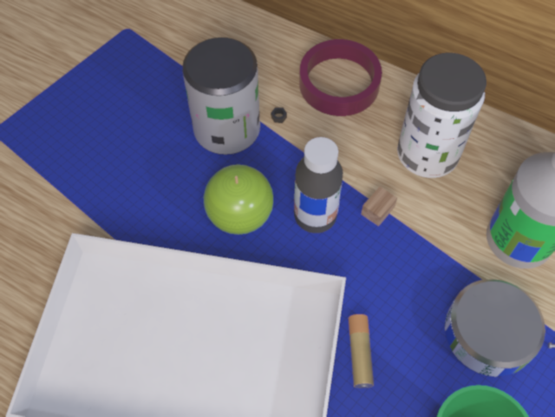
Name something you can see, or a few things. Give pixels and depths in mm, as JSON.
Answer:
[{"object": "block", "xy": [379, 206], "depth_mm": 709}, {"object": "battery", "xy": [361, 351], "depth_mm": 635}]

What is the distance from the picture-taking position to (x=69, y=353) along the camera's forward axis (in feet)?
2.136

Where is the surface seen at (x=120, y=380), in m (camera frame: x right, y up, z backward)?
(-0.143, -0.158, -0.638)

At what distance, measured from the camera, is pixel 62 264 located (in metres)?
0.656

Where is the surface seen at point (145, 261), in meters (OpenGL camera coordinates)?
(-0.131, -0.052, -0.693)

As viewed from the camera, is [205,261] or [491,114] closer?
[205,261]

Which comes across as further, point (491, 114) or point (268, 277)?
point (491, 114)

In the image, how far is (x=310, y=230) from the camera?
2.335 feet

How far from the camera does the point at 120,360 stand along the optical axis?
648 mm

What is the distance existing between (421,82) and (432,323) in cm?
22.9

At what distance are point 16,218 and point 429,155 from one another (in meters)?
0.432

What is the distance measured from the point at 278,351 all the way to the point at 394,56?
0.738 metres

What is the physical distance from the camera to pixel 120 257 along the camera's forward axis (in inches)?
27.42

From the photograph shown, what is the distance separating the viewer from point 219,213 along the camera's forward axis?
2.200 ft

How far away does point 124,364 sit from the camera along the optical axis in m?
0.646

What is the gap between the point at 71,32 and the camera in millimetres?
852

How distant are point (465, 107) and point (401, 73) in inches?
7.51

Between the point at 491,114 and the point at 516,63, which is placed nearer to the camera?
the point at 491,114
